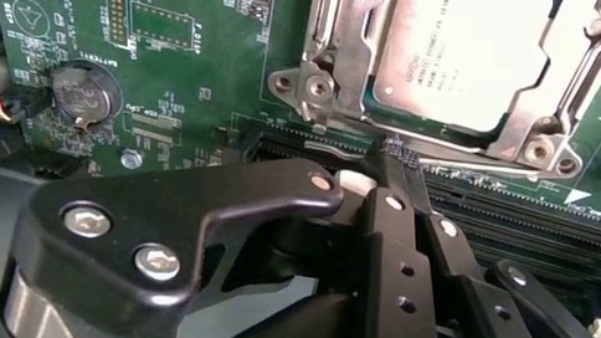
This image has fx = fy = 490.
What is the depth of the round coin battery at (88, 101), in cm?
15.1
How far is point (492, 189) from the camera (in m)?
0.17
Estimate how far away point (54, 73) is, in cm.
16.3
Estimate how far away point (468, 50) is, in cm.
13.3
